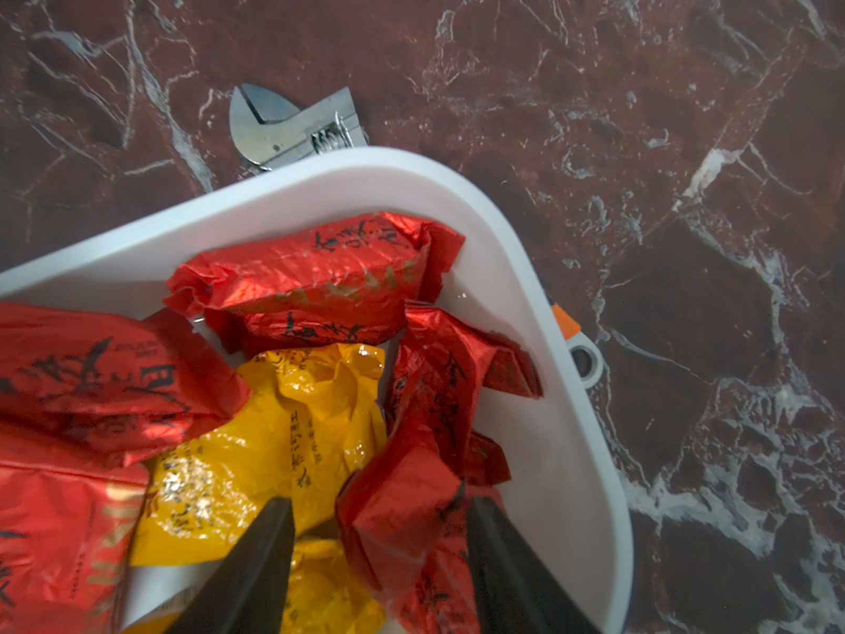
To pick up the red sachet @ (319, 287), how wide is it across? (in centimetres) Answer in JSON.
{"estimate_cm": 4.1}
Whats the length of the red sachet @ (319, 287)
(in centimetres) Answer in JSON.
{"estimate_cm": 8.7}
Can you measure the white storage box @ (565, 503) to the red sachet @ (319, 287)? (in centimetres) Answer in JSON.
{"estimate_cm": 10.5}
